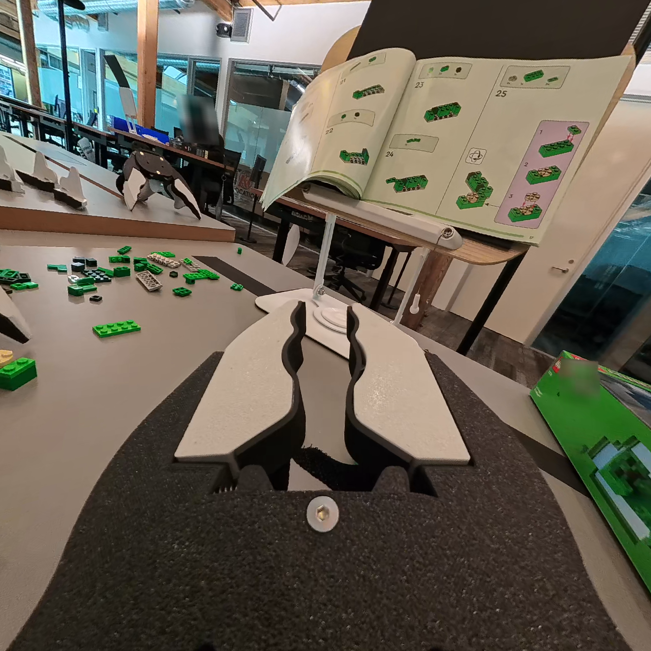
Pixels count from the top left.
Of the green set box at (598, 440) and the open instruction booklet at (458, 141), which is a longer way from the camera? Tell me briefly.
The open instruction booklet sits farther back.
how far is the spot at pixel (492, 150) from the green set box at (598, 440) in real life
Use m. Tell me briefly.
It's about 0.297 m.
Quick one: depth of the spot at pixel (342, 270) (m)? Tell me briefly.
Roughly 2.636 m from the viewpoint.
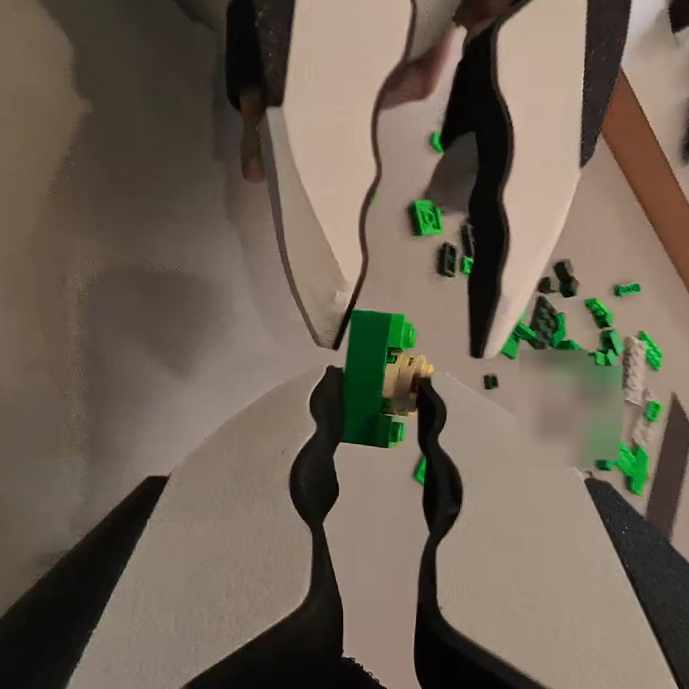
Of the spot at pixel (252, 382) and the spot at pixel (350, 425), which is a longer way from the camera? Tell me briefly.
The spot at pixel (252, 382) sits farther back.
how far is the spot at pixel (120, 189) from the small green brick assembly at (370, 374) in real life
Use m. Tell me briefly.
It's about 0.120 m.
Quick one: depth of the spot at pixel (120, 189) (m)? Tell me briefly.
Roughly 0.208 m from the viewpoint.
